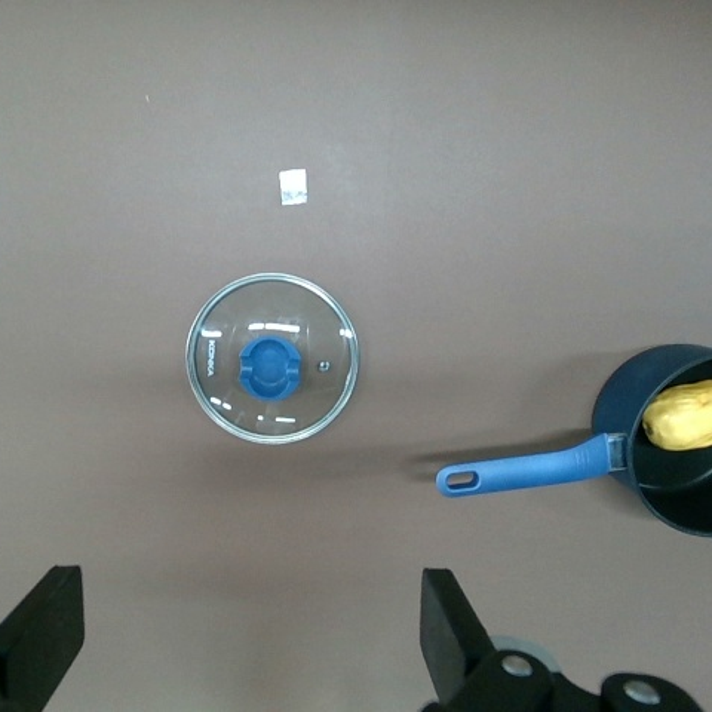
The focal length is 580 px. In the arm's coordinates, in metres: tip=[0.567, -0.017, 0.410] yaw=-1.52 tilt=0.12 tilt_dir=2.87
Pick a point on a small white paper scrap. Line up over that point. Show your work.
Small white paper scrap: at (292, 187)
Spot straight below the gripper: (294, 349)
Error right in the picture ≈ -0.002 m
Error up in the picture ≈ 0.146 m
Picture right, in the arm's axes = (cos(yaw), sin(yaw)) = (cos(-1.52), sin(-1.52)) = (0.051, -0.999)
Picture up, in the arm's axes = (-sin(yaw), cos(yaw)) = (0.999, 0.051)
Move = error right × picture right + error up × picture up = -0.002 × (0.051, -0.999) + 0.146 × (0.999, 0.051) = (0.146, 0.009) m
New position = tip + move = (0.567, -0.017) + (0.146, 0.009) = (0.713, -0.008) m
Distance to move = √(0.146² + 0.009²) = 0.146 m
Already lined up (within 0.02 m)? 0.146 ≥ 0.02, so no
